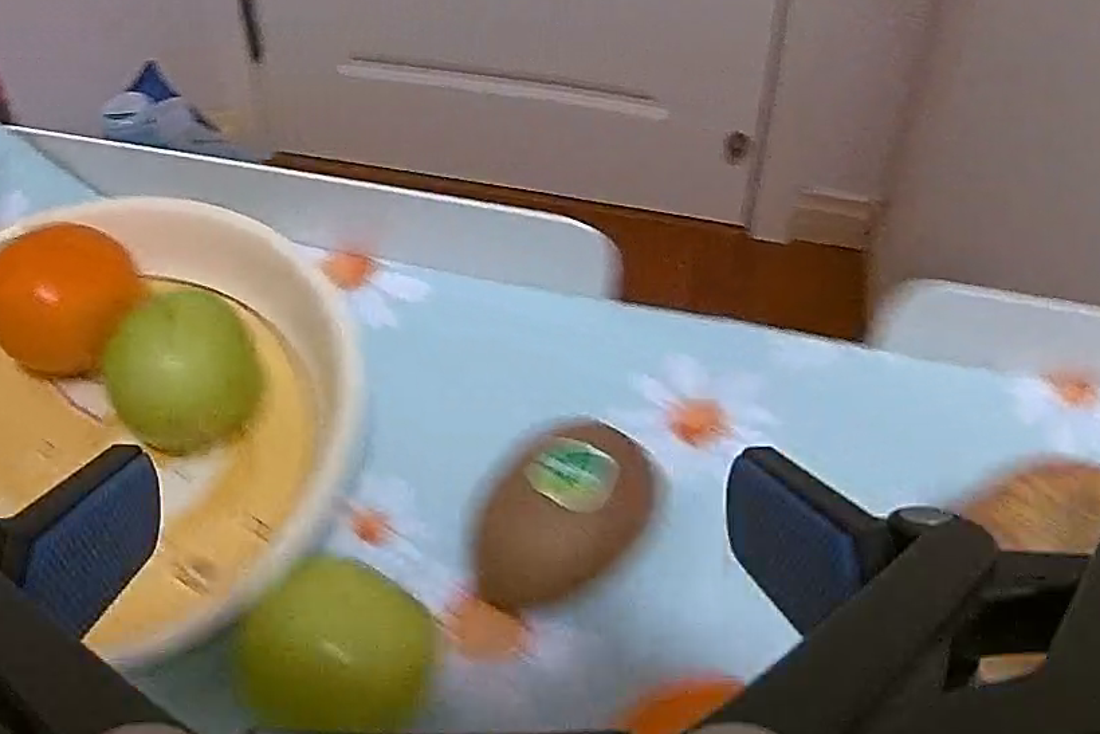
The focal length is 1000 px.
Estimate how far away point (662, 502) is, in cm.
30.9
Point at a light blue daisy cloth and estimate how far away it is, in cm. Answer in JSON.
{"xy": [825, 391], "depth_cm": 33.3}
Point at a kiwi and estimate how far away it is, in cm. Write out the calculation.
Position in the image: (564, 511)
Edges: (488, 604), (628, 438)
Size in the image = √((628 − 488)² + (604 − 438)²) = 217 px
Physical size ≈ 6.4 cm
Depth = focal length × physical size / size in the image = 1000 × 6.4 / 217 = 29.5 cm
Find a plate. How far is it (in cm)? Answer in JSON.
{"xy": [342, 365], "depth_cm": 31.8}
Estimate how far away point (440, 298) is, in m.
0.378
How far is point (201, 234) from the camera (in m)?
0.375
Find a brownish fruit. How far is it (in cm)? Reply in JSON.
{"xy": [1047, 497], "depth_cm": 23.0}
